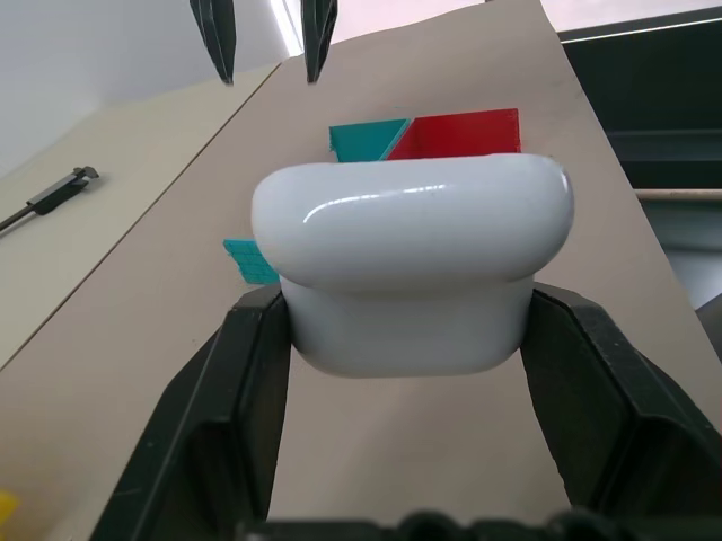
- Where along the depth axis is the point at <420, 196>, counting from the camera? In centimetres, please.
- 6.9cm
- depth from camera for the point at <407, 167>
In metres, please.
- 0.072m
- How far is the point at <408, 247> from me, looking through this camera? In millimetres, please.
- 69mm
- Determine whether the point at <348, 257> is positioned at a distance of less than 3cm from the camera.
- no
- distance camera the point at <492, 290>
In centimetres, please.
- 8.1cm
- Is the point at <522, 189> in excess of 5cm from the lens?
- yes
